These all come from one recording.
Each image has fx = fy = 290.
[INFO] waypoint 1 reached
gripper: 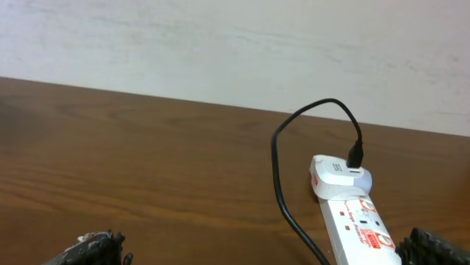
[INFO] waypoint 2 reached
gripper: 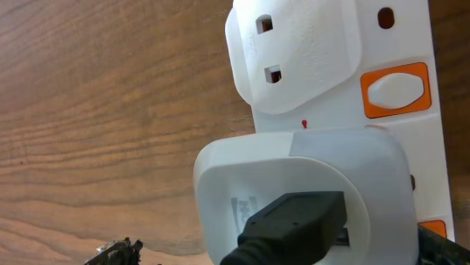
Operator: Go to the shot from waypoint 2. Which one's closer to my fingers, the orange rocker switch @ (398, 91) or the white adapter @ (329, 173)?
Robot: the white adapter
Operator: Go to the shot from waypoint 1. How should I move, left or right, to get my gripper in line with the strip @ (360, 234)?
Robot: right
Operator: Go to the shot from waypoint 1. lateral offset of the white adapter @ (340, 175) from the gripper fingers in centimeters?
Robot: 9.9 centimetres to the right
